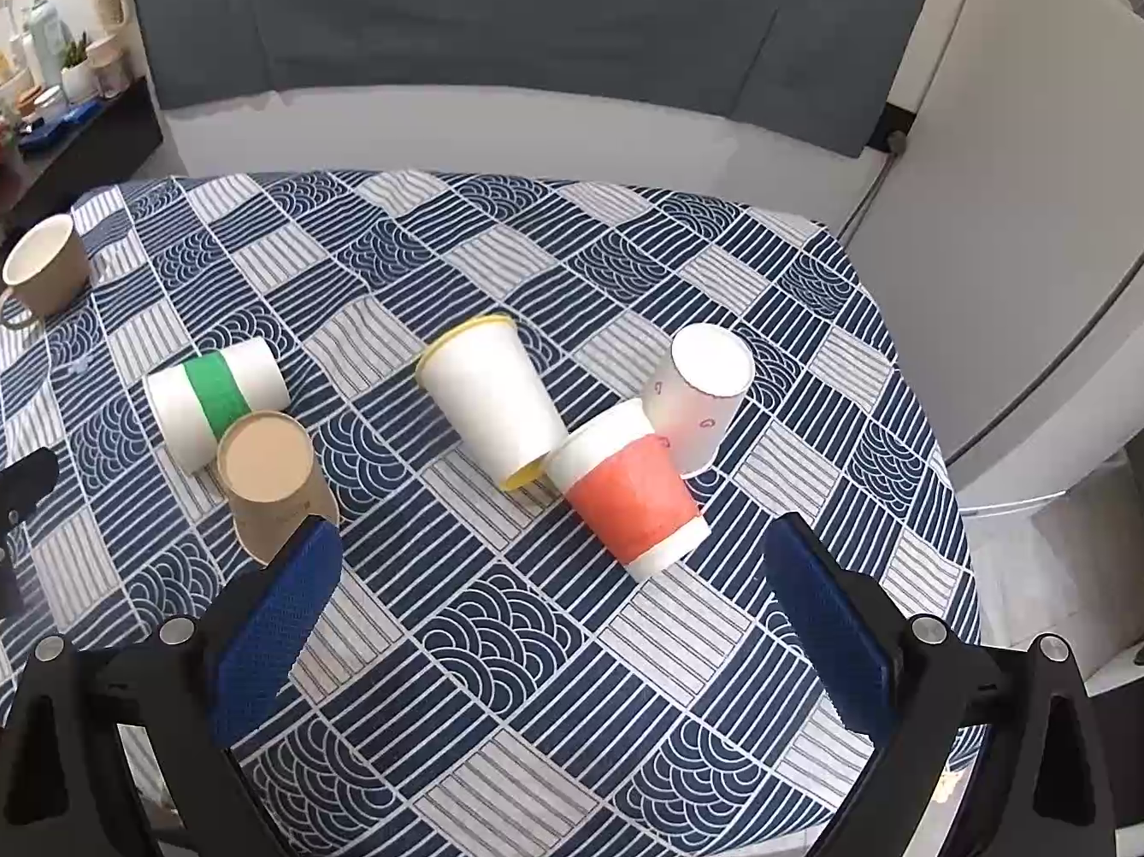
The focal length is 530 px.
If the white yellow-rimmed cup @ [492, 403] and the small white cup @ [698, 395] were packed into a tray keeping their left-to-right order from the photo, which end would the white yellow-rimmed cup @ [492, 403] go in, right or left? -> left
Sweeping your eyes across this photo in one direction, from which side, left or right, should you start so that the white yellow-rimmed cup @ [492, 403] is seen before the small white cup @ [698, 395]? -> left
